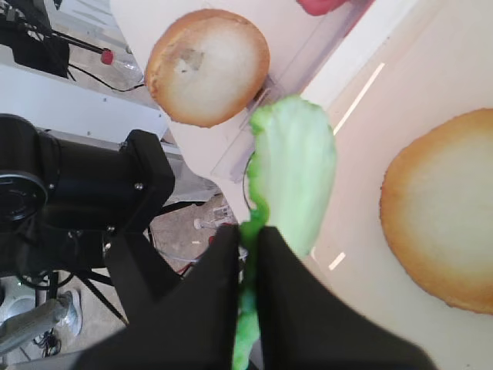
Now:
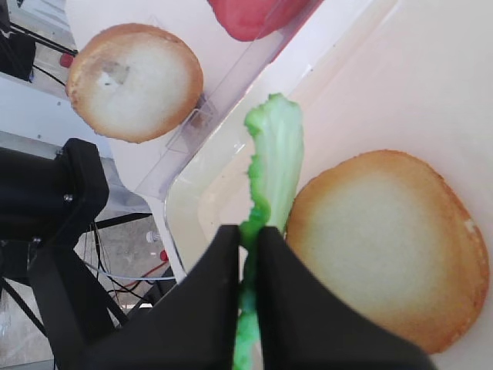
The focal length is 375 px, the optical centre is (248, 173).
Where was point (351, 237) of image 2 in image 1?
[455, 202]
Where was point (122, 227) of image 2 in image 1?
[165, 217]
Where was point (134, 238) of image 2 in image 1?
[179, 227]
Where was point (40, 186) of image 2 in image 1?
[113, 177]
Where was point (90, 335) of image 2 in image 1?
hidden
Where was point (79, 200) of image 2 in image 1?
[149, 188]
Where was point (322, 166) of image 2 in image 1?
[408, 136]
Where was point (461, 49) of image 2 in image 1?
out of view
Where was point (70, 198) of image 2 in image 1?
[140, 186]
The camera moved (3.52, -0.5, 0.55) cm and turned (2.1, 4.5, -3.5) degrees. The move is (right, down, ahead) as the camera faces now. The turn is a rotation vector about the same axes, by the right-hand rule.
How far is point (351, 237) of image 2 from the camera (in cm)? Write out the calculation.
In image 1: (455, 202)
Lens distortion: small
Corrected for the turn = (455, 202) rotated by (-2.1, -4.5, 3.5) degrees = (416, 226)
Shift in x = 416 - 351 = 65 px
Pixels from centre = 416 - 248 = 168 px
Depth = (focal length * move right - pixels from centre * move ahead) / shift = (375 * 3.52 - 168 * 0.55) / 65 = (1320 - 92.4) / 65 = 1227.6 / 65 = 18.9 cm
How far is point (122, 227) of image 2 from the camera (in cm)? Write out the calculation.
In image 1: (165, 217)
Lens distortion: small
Corrected for the turn = (165, 217) rotated by (-2.1, -4.5, 3.5) degrees = (130, 226)
Shift in x = 130 - 122 = 8 px, too small to triangulate
Depth ~ 179.5 cm
